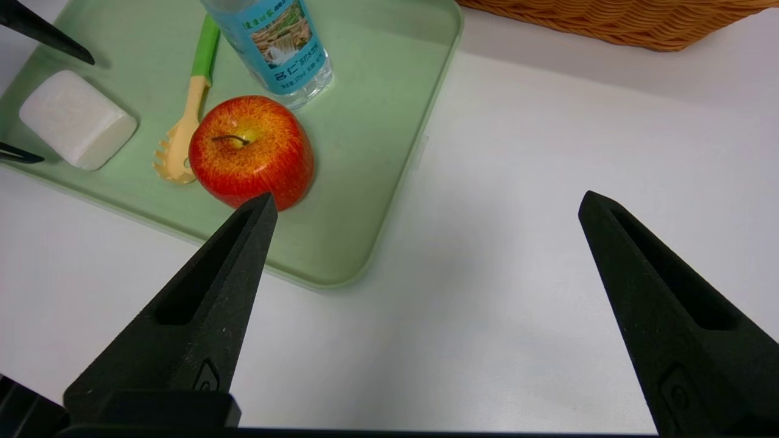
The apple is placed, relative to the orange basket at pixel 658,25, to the left in this shot.
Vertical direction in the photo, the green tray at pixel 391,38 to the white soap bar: down.
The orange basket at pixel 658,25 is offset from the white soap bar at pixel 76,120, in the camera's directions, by 44.9 centimeters to the right, 5.8 centimeters up and 4.1 centimeters back.
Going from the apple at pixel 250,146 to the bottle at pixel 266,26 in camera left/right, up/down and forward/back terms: 1.0 centimeters to the right, 7.7 centimeters up and 0.0 centimeters back.
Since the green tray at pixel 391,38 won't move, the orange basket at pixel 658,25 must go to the left in the image to meet it.
